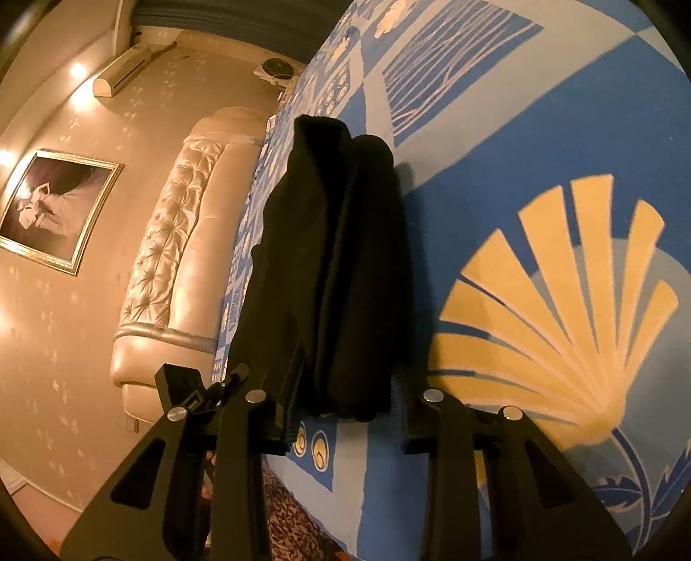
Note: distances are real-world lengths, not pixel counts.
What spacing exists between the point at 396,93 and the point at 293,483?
401 mm

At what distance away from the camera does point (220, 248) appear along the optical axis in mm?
1225

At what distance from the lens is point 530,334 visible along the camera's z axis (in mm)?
78

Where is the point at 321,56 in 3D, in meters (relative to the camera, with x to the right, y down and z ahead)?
(-0.101, -0.925, 0.822)

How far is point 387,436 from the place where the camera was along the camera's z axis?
127mm

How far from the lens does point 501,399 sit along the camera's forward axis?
0.265 feet

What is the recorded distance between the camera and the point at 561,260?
7.1cm

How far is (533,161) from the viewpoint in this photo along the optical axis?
0.279ft

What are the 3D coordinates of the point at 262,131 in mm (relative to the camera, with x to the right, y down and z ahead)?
(-553, -977, 1520)

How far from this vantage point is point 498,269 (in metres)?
0.096

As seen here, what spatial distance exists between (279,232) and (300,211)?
34mm

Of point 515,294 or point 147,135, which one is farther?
point 147,135

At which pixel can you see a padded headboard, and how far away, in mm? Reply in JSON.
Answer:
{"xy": [181, 241], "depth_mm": 1192}

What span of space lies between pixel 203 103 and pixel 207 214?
142.1cm

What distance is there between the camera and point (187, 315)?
1053mm

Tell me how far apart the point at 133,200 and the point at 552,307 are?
2032mm

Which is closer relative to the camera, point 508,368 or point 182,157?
point 508,368
